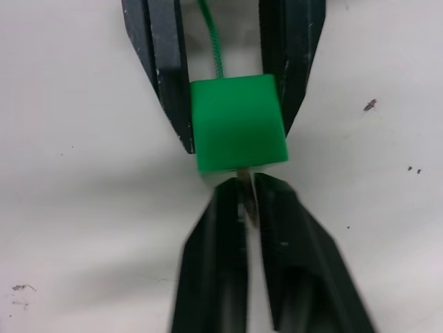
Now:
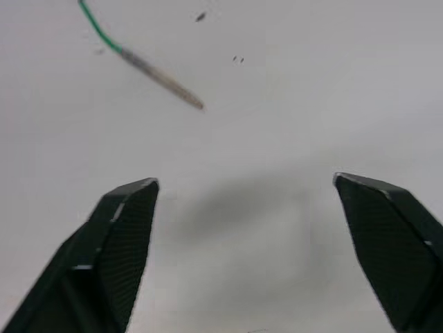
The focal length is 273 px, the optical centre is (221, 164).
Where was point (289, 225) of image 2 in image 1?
out of view
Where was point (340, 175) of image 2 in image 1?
on the gripper
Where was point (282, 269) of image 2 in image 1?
out of view
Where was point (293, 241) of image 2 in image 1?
out of view
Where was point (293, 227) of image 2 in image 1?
out of view
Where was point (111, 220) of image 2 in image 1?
on the gripper
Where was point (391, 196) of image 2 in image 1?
on the gripper
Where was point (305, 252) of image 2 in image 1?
out of view
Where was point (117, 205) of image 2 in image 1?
on the gripper
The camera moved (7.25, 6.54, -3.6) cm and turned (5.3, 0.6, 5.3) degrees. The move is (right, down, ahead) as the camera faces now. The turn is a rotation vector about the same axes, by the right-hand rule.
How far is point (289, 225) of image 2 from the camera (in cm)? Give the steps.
Same point in image 1: out of view, so can't triangulate
Estimated depth ≈ 12.5 cm
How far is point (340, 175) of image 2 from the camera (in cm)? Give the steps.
Same point in image 1: it moves with the camera, so can't triangulate
Estimated depth ≈ 9.8 cm
